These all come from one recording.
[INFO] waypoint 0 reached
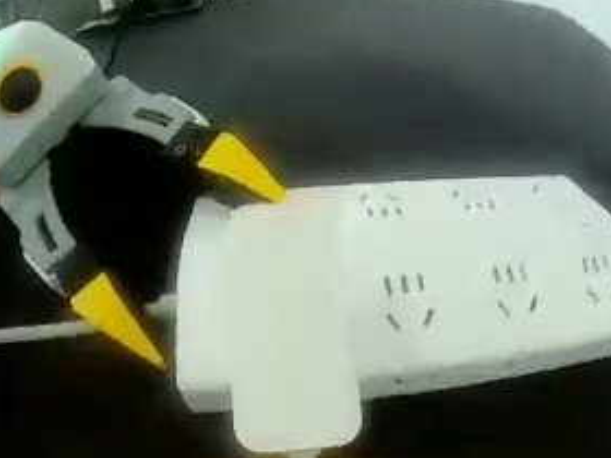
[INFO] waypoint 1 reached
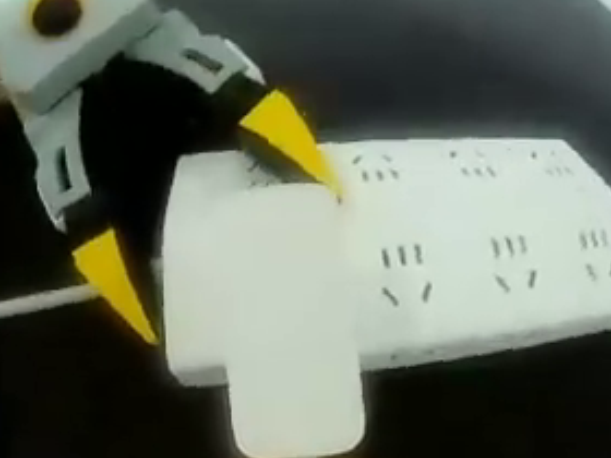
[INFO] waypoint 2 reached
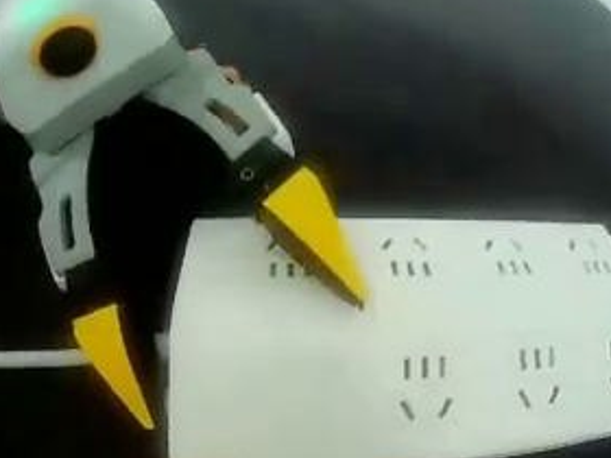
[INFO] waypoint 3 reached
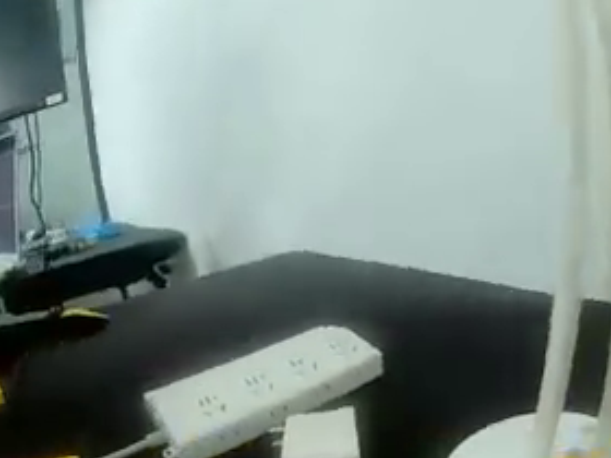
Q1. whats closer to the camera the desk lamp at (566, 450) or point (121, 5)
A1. The desk lamp at (566, 450) is nearer.

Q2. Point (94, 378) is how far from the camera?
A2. Maybe 48.7 cm.

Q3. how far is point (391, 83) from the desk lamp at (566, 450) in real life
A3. About 58.4 cm apart.

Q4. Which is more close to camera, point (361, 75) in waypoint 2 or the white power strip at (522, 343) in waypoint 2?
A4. The white power strip at (522, 343) in waypoint 2 sits closer.

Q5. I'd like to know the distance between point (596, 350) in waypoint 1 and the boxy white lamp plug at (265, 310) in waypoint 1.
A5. approx 16.1 cm

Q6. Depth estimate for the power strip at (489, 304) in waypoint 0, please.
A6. Depth: 16.6 cm.

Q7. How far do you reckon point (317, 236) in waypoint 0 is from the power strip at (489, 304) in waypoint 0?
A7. It comes to 7.2 cm.

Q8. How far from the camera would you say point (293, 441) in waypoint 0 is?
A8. Approximately 10.0 cm.

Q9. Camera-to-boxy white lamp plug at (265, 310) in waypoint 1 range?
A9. It's 11.5 cm away.

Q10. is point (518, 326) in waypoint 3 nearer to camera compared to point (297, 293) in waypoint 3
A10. yes

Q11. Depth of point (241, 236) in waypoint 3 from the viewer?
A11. Depth: 120.6 cm.

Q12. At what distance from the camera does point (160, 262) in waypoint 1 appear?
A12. It's about 18.9 cm away.

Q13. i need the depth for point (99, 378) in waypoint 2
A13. Around 17.0 cm.

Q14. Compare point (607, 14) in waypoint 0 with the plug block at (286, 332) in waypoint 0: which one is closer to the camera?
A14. The plug block at (286, 332) in waypoint 0 is closer to the camera.

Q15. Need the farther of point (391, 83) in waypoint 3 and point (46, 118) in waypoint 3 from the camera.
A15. point (46, 118) in waypoint 3

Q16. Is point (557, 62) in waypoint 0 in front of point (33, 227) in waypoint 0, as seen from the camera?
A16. no

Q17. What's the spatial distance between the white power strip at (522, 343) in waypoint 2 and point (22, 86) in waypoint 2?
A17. About 20.9 cm.

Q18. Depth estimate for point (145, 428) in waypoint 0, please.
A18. It's roughly 16.5 cm from the lens.

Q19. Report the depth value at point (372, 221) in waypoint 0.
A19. 19.1 cm.

